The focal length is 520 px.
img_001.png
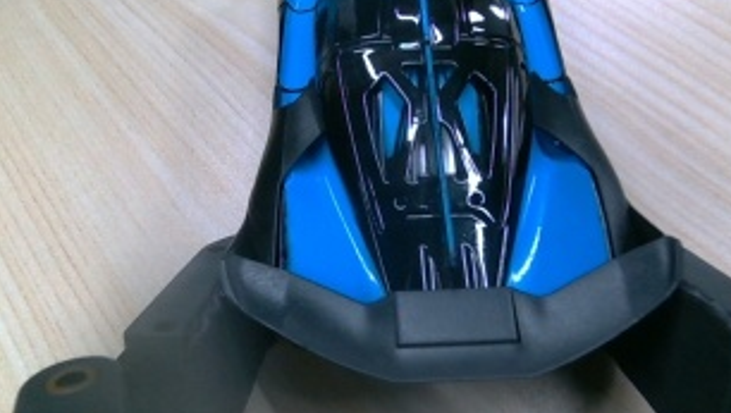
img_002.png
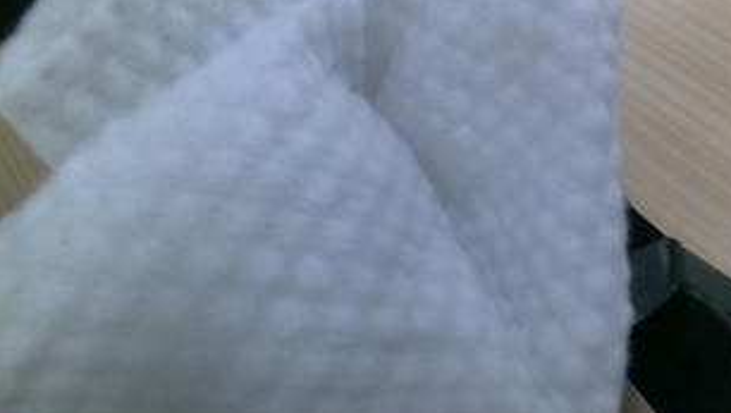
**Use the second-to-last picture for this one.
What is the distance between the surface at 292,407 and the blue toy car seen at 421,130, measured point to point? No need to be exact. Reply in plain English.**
Between the surface at 292,407 and the blue toy car seen at 421,130, the distance is 57 mm.

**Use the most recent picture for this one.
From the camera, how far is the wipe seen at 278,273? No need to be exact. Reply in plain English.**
The camera sees the wipe seen at 278,273 at a depth of 51 mm.

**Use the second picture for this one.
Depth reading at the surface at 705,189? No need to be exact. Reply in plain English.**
Along the camera's viewing axis, the surface at 705,189 is 121 mm out.

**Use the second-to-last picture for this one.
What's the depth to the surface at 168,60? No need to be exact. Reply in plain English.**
The depth of the surface at 168,60 is 153 mm.

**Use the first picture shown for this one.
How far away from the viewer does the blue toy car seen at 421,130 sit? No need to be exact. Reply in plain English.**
The depth of the blue toy car seen at 421,130 is 92 mm.

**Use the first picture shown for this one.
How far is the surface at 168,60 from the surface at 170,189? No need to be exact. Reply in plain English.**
A string stretched from the surface at 168,60 to the surface at 170,189 would measure 46 mm.

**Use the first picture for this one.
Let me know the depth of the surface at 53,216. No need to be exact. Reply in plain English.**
Looking through the camera, the surface at 53,216 is about 125 mm away.

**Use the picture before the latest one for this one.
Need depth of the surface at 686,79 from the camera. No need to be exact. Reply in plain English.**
Relative to the camera, the surface at 686,79 sits at a depth of 140 mm.

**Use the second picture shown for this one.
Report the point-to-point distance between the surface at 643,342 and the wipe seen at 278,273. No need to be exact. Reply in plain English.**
The estimated distance from the wipe seen at 278,273 to the surface at 643,342 is 60 mm.

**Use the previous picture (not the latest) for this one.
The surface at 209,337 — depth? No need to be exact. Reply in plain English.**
The estimated depth of the surface at 209,337 from the camera is 68 mm.

